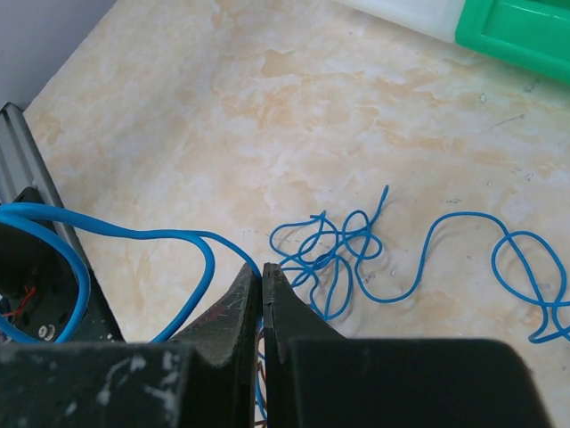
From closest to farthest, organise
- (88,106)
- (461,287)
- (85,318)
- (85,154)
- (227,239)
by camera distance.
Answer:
(461,287), (227,239), (85,318), (85,154), (88,106)

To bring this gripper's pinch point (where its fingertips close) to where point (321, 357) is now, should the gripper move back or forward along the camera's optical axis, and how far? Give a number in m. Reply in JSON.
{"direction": "back", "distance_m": 0.116}

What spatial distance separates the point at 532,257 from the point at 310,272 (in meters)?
0.12

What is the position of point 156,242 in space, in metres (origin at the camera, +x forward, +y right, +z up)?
(0.316, -0.107, -0.023)

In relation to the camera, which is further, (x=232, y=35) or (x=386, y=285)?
(x=232, y=35)

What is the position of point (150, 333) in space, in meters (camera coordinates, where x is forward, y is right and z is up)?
(0.285, -0.101, -0.090)

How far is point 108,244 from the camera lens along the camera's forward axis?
34.2 cm

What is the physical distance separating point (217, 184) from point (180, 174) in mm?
45

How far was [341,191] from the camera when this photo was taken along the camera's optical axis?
0.26m

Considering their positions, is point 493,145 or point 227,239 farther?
point 227,239

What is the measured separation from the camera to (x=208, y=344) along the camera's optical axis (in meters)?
0.07

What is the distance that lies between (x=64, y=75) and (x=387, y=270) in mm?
502

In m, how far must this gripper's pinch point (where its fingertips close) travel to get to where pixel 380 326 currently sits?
0.10

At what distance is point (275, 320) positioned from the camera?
88 millimetres

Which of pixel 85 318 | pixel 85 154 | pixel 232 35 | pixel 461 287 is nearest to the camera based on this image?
pixel 461 287

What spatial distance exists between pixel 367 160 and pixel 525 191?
0.301 ft

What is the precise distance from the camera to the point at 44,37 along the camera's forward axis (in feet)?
1.73

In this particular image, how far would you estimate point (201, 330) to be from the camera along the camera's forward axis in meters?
0.08

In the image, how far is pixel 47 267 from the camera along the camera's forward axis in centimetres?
34.9

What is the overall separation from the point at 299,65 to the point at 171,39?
0.602ft

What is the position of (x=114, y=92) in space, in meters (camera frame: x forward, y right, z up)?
(0.431, -0.194, 0.138)

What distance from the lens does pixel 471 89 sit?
0.24 meters

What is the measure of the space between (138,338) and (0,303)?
0.587ft

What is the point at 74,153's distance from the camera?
1.386 ft

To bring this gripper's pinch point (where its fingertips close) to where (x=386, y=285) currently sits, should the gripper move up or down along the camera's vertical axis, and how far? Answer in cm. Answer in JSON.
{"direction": "down", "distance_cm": 2.0}

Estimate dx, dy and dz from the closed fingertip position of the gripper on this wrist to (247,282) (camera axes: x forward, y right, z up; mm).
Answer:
(-31, -4, 1)

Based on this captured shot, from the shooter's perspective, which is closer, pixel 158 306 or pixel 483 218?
pixel 483 218
